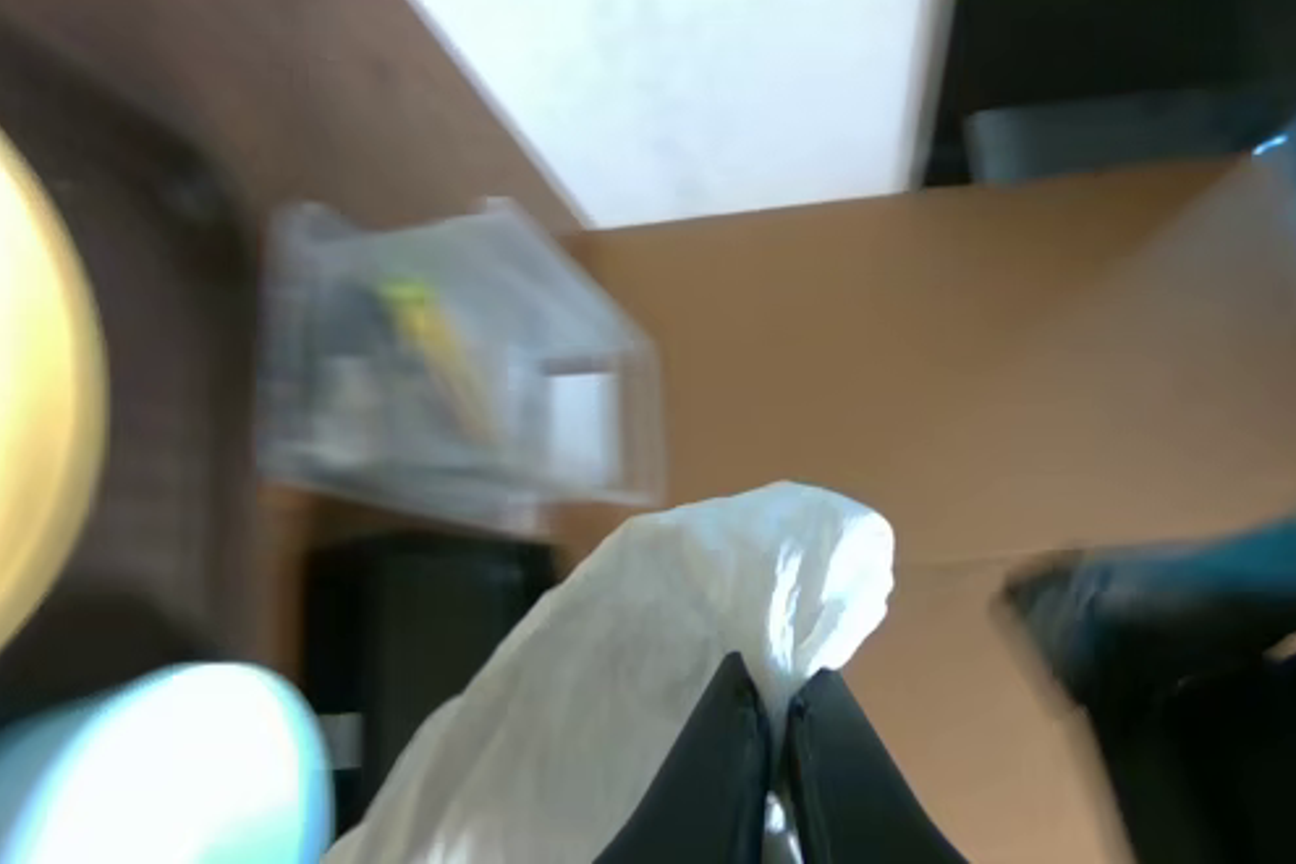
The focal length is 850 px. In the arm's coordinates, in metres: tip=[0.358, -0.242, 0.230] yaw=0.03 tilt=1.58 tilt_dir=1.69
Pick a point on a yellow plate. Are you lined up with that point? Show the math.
Yellow plate: at (11, 341)
Going straight down, the gripper lands: left of the picture
Offset right in the picture ≈ -0.014 m (measured in the arm's xy plane; from this camera angle, the point appears right of the landing spot)
Offset up in the picture ≈ 0.165 m
Picture right, in the arm's axes = (cos(yaw), sin(yaw)) = (cos(0.03), sin(0.03)) = (1.000, 0.030)
Picture up, in the arm's axes = (-sin(yaw), cos(yaw)) = (-0.030, 1.000)
Move = offset right × picture right + offset up × picture up = -0.014 × (1.000, 0.030) + 0.165 × (-0.030, 1.000) = (-0.019, 0.165) m
Target = tip + move = (0.358, -0.242) + (-0.019, 0.165) = (0.339, -0.077) m
Length of the move = √((-0.019)² + 0.165²) = 0.166 m
Lined up (within 0.02 m)? 0.166 ≥ 0.02, so no
